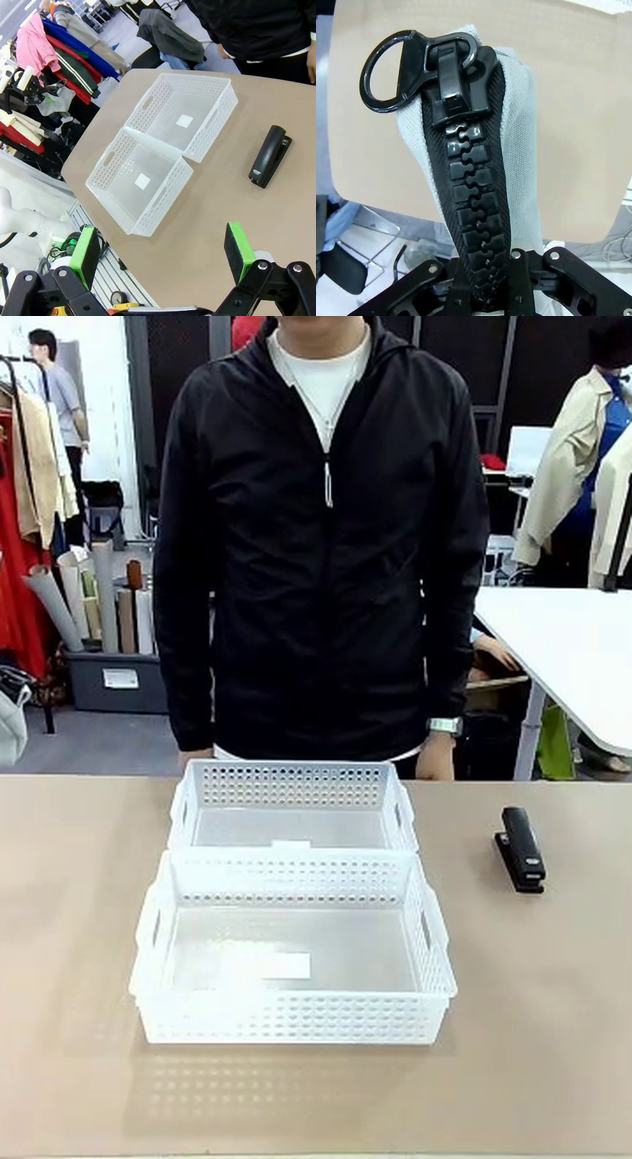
How far is point x=317, y=158 from where the picture was taken?
Options: 893 millimetres | 1557 millimetres | 512 millimetres
-> 1557 millimetres
Estimate the camera's range to the grey bag seen at x=520, y=131.
Options: 108 millimetres | 59 millimetres
-> 108 millimetres
what is distance of point x=414, y=139 to the camera
Options: 47 millimetres | 92 millimetres | 24 millimetres | 177 millimetres
-> 92 millimetres
Tell me which of point x=406, y=58 and point x=547, y=64 is more distant from the lens.
Options: point x=547, y=64 | point x=406, y=58
-> point x=547, y=64
what is distance of point x=528, y=10 to the camera
Options: 529 millimetres | 314 millimetres
-> 314 millimetres
Let me check the distance from point x=547, y=174 to the grey bag seen at x=520, y=131.
Options: 563 millimetres | 311 millimetres
-> 311 millimetres
